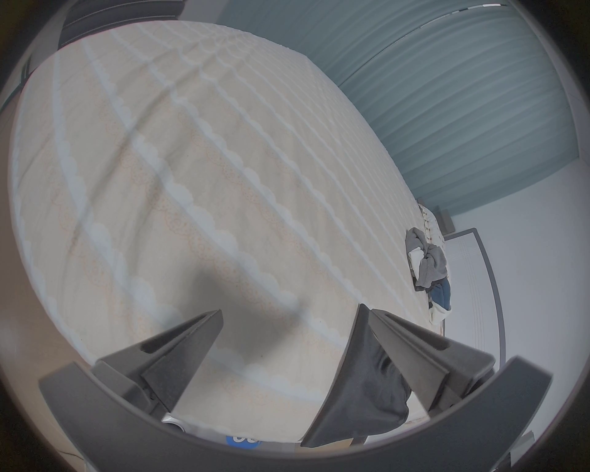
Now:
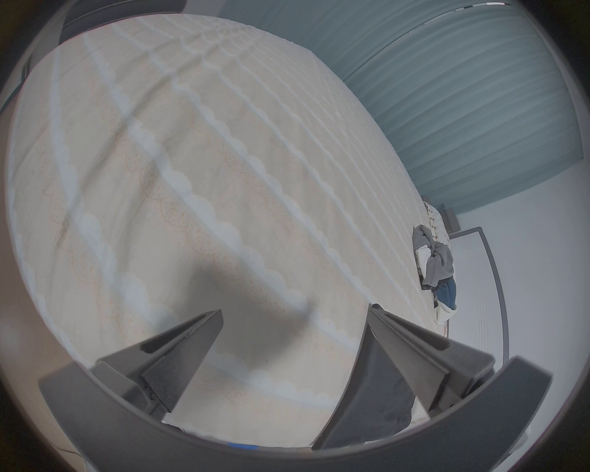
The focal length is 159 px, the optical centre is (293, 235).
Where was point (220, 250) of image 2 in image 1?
[219, 255]
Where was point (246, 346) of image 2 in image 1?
[243, 342]
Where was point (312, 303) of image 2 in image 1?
[304, 303]
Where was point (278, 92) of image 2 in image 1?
[273, 102]
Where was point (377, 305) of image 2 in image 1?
[364, 306]
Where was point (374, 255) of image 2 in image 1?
[364, 258]
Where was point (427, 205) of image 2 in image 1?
[421, 207]
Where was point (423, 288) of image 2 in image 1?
[416, 289]
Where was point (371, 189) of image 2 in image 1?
[363, 195]
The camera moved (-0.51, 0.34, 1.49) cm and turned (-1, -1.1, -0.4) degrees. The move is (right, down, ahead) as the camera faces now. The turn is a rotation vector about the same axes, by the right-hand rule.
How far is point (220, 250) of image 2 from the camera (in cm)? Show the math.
In image 1: (219, 255)
Lens distortion: small
With the camera's turn undone = (219, 255) rotated by (1, 1.1, 0.4) degrees = (223, 252)
Shift in x = 223 - 220 = 3 px, too small to triangulate
Estimated depth ≈ 11.5 cm
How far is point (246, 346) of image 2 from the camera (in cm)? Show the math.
In image 1: (243, 342)
Lens distortion: too large to triangulate
Estimated depth ≈ 10.4 cm
